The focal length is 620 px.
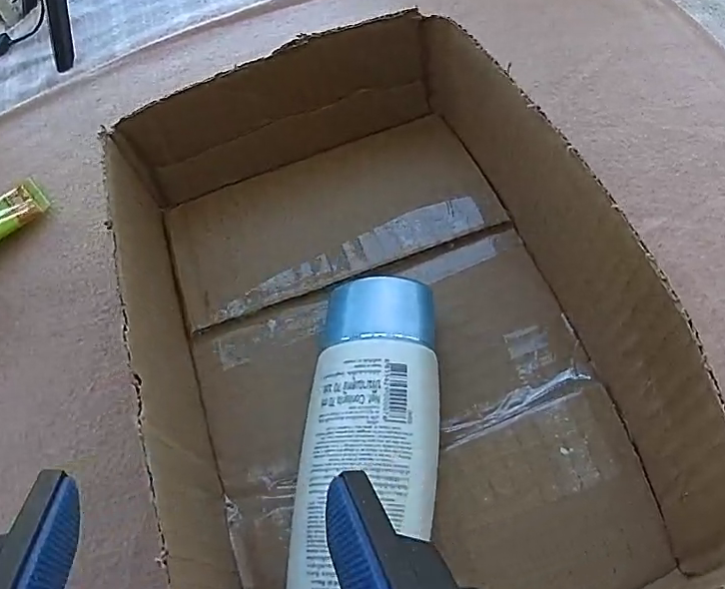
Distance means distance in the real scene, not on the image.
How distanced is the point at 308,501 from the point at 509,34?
300mm

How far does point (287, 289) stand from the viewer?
0.886 feet

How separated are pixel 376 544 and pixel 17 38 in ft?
1.732

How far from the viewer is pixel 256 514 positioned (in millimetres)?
221

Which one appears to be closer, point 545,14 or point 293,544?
point 293,544

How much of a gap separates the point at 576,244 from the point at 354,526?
0.164 m

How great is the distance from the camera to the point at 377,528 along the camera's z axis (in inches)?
3.91

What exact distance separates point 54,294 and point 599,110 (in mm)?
310

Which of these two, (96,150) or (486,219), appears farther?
(96,150)

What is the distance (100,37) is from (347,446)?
1.281 ft

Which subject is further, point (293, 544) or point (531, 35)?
point (531, 35)

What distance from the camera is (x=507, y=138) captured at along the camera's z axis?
25.5 centimetres

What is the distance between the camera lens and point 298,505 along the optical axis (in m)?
0.193

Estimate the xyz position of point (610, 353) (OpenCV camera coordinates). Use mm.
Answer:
(96, 21, 223)

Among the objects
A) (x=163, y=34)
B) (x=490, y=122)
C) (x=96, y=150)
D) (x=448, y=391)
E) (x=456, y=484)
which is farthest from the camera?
(x=163, y=34)

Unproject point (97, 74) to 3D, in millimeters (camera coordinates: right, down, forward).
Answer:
(-179, -160, 389)

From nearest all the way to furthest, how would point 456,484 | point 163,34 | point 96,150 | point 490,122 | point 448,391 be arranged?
point 456,484 < point 448,391 < point 490,122 < point 96,150 < point 163,34

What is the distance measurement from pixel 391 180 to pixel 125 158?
126mm

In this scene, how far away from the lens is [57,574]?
0.087 m

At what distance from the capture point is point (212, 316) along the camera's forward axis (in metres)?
0.267

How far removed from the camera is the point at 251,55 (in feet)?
1.220

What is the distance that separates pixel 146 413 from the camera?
18.5 cm

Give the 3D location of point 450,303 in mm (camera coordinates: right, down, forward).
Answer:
(37, 4, 258)
